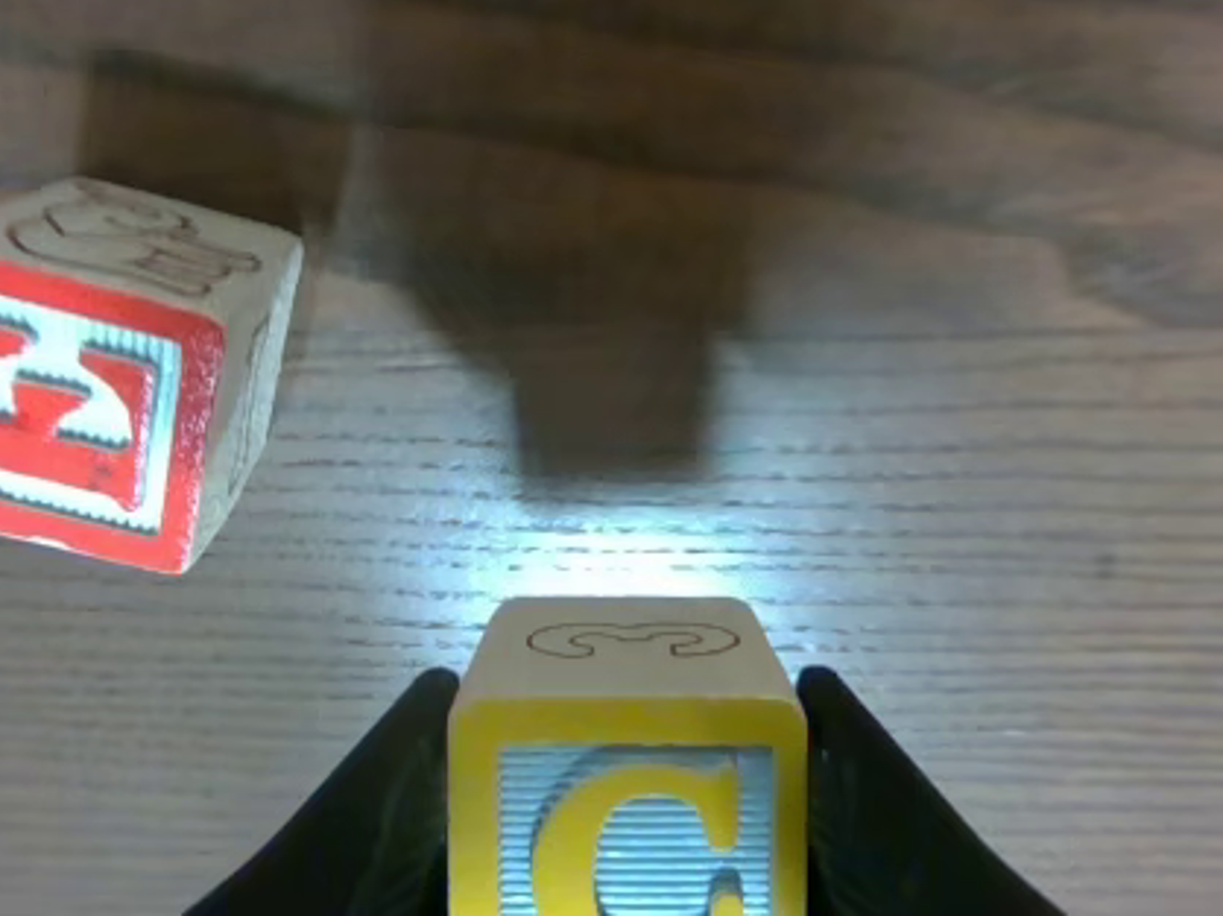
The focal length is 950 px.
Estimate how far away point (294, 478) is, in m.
0.129
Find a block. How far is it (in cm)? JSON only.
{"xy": [98, 299], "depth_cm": 8.7}
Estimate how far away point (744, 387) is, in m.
0.124
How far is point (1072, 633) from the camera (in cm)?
14.0
